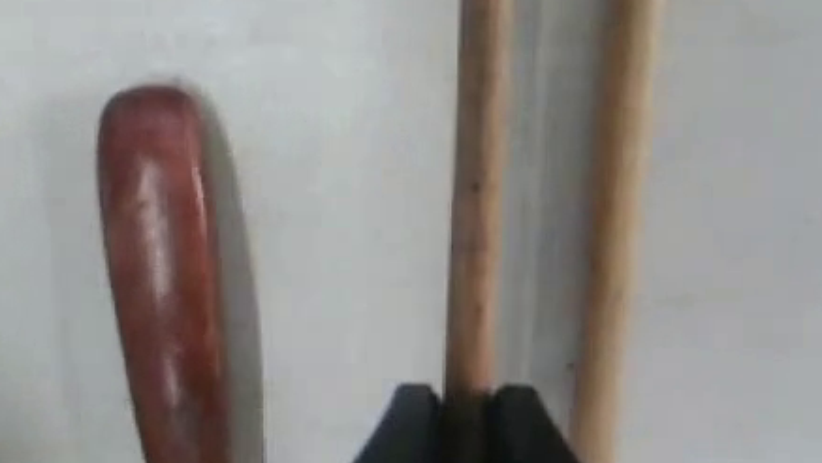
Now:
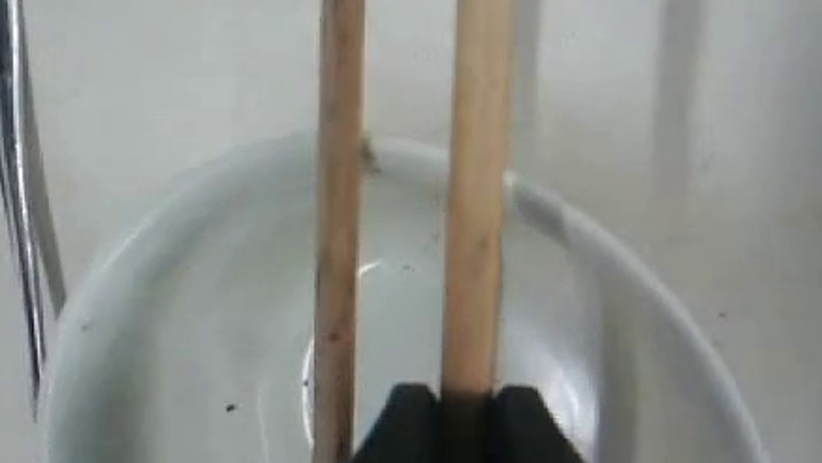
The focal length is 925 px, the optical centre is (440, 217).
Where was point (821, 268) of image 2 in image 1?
out of view
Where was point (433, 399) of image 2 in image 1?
on the gripper
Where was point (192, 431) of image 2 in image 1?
out of view
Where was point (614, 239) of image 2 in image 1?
out of view
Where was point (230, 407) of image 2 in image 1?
out of view
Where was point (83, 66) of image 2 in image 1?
out of view
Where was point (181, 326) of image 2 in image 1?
out of view
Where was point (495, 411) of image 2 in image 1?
on the gripper
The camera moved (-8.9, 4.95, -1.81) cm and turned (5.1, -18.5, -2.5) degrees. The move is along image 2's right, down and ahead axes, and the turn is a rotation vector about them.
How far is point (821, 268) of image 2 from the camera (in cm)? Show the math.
Match in image 1: out of view, so can't triangulate
Estimated depth ≈ 17.5 cm
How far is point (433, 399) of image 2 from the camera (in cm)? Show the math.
Match in image 1: it moves with the camera, so can't triangulate
Estimated depth ≈ 11.1 cm
